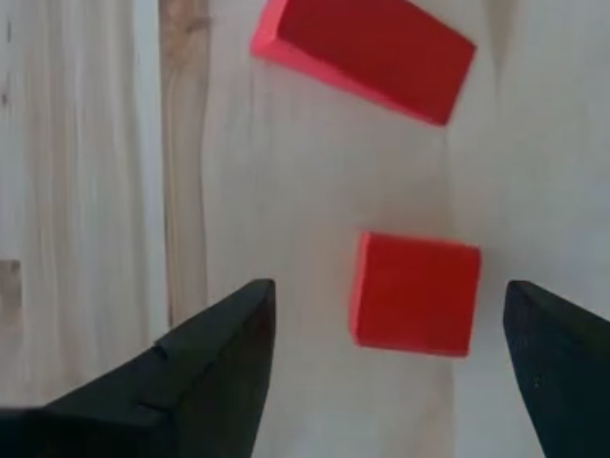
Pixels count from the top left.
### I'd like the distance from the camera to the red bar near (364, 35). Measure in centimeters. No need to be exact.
Roughly 15 cm.

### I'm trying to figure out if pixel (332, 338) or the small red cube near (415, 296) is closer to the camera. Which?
The small red cube near (415, 296) is closer.

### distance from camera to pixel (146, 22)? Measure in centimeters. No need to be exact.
About 17 cm from the camera.

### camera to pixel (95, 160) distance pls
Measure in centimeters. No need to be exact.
Approximately 17 cm.

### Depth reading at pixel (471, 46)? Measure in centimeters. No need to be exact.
16 cm or so.

